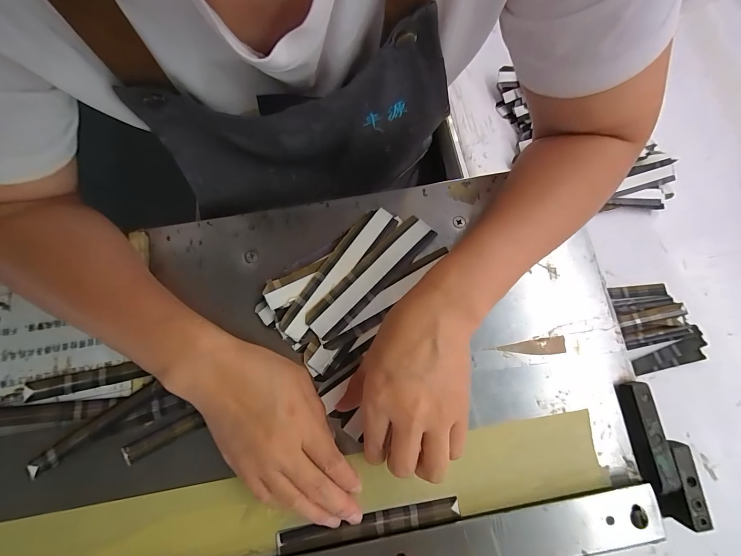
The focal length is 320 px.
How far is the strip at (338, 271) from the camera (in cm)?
29.1
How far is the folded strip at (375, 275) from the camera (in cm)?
29.2
